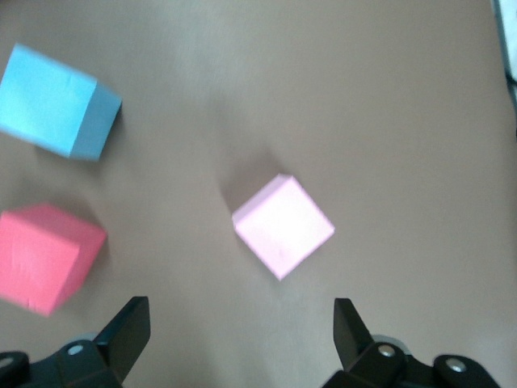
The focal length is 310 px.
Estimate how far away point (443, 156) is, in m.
0.340
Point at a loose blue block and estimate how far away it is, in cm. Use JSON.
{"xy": [56, 113], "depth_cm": 23.2}
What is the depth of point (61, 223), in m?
0.266
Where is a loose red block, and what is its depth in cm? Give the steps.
Location: (46, 256)
Endpoints: (19, 304), (60, 209)
Size in pixels = sqrt((60 - 19)^2 + (304 - 209)^2) = 103 px
True size ≈ 8.3 cm
Distance = focal length * true size / size in pixels = 310 * 8.3 / 103 = 25.0 cm
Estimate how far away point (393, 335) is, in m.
0.352
